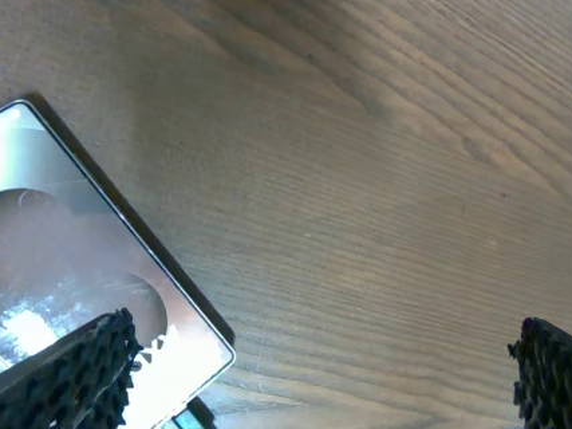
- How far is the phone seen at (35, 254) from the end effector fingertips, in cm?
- 17.3 cm
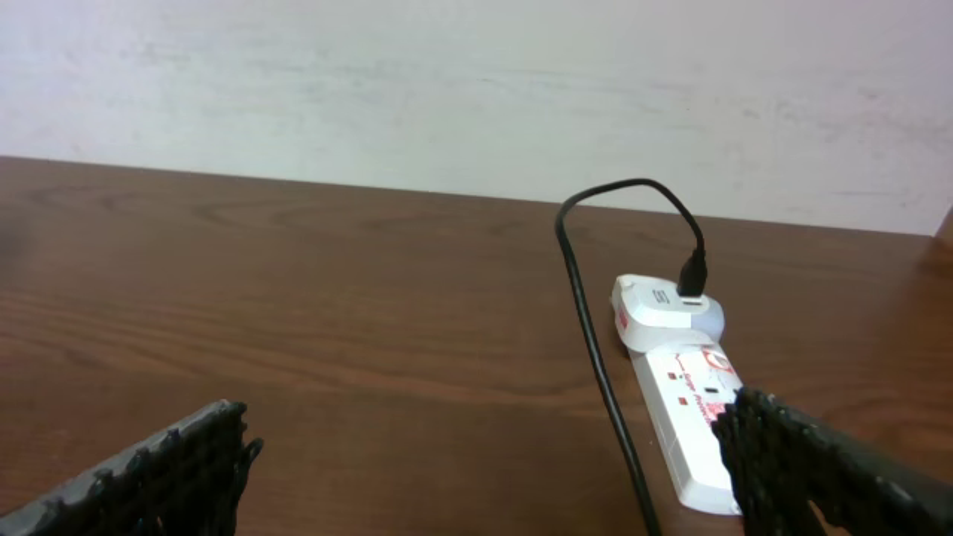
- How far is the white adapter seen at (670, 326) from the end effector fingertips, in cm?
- 27.2 cm
